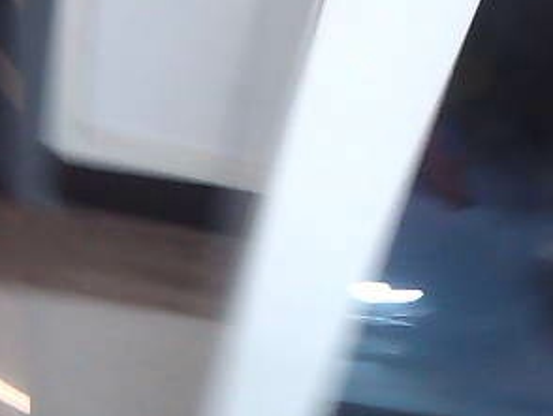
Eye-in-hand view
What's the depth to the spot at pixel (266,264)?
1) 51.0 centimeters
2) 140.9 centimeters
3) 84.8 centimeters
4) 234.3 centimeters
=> 1)
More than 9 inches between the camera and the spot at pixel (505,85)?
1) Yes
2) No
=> 1)
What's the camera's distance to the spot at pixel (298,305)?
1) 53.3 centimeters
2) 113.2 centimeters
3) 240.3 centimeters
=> 1)
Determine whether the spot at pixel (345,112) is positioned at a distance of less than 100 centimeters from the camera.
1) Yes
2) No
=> 1)
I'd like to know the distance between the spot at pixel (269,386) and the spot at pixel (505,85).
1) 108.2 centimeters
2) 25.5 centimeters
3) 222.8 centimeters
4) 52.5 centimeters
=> 2)
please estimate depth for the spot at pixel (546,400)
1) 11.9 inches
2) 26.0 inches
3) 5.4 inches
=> 2)
